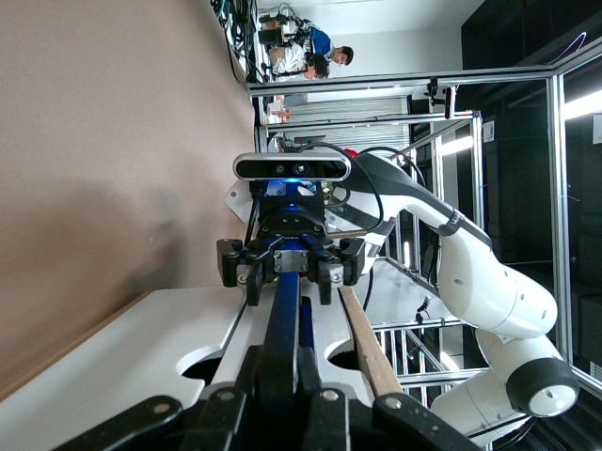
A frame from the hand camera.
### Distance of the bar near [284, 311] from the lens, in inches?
6.8

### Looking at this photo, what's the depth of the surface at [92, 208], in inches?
11.5

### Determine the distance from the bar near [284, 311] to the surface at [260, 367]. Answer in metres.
0.047

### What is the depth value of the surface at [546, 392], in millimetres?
544

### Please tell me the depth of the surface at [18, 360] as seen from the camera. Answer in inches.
8.2

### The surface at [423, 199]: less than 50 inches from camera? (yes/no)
Yes

